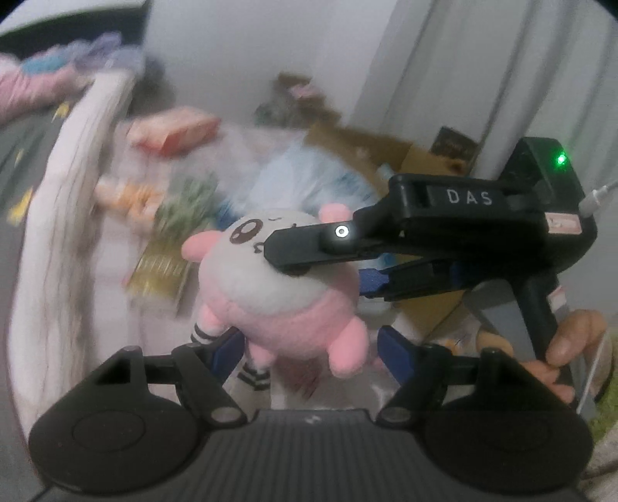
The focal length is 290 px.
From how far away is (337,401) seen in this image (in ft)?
0.832

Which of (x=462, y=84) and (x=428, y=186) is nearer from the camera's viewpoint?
(x=428, y=186)

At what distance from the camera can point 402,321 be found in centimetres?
36.0

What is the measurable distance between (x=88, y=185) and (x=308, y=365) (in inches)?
13.76

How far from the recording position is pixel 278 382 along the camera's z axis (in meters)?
0.244

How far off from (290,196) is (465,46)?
5.543 feet

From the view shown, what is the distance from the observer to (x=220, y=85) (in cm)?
160.4

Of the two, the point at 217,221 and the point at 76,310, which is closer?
the point at 76,310

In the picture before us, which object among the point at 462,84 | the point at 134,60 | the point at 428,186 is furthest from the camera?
the point at 462,84

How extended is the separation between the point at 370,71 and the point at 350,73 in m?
0.159

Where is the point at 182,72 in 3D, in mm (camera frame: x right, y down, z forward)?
(-850, -1247, 1405)

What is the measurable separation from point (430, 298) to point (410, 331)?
0.055m

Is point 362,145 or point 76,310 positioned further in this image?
point 362,145

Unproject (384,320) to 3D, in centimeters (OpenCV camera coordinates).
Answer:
(8.7, 6.7, 35.1)

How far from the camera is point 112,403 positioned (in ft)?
0.179

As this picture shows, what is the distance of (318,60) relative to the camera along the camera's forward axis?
1.737 m

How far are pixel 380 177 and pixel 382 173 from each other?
265mm

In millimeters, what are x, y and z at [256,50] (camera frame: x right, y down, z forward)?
(-390, -1447, 1516)

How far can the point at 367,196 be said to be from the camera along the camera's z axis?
1.065ft

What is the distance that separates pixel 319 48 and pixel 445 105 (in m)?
1.025

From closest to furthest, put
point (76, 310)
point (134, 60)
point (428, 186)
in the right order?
1. point (428, 186)
2. point (76, 310)
3. point (134, 60)

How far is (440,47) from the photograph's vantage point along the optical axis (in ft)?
4.072

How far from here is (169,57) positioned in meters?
1.285
